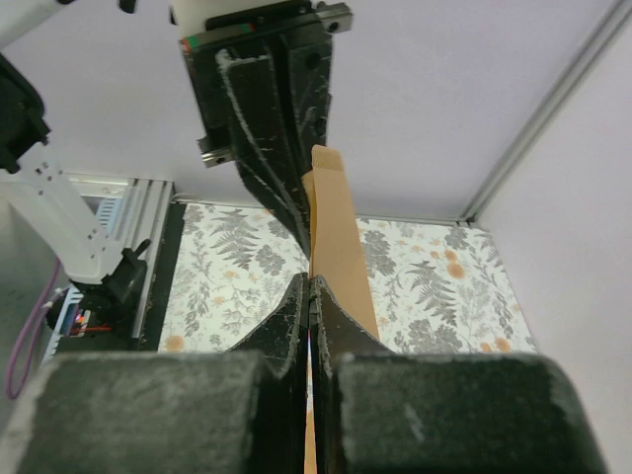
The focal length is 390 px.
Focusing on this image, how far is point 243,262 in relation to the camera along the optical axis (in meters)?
0.757

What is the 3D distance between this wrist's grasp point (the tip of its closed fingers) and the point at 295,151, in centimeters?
7.9

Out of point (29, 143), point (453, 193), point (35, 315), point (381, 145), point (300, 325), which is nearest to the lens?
point (300, 325)

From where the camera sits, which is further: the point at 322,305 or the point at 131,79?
the point at 131,79

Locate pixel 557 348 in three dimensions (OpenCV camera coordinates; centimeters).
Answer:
(45.3, 20.4, 71.4)

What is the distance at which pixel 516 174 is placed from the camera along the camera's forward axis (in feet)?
2.757

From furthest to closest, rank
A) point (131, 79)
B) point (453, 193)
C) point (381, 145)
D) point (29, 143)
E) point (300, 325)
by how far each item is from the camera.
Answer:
point (453, 193) > point (381, 145) > point (131, 79) > point (29, 143) > point (300, 325)

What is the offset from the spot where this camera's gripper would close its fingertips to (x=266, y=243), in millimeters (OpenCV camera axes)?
(-97, -7, 644)

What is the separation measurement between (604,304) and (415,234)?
1.235ft

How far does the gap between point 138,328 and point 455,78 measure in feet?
2.308

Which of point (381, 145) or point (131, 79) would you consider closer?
point (131, 79)

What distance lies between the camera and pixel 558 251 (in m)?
0.722

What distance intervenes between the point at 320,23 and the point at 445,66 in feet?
1.946

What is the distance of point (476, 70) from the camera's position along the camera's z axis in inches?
27.03

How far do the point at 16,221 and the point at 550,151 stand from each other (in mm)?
1027

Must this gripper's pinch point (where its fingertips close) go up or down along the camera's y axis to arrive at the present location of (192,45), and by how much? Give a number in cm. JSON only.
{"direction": "up", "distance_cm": 9.7}

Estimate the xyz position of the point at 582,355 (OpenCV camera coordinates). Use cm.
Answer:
(46.2, 20.1, 66.1)

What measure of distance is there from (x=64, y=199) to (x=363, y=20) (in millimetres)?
502

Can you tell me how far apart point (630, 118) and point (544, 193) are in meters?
0.194

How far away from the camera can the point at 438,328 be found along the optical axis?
74.4 cm

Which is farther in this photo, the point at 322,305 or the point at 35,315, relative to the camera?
the point at 35,315

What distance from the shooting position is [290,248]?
0.798m

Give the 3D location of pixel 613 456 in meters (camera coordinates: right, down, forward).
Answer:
(0.465, 0.339, 0.597)

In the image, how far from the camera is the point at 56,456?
0.029 m

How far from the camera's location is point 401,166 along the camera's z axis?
2.807 ft

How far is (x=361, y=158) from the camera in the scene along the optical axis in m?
0.830

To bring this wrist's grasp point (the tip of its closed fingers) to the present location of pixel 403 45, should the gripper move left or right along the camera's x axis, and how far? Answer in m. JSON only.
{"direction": "right", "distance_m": 0.151}
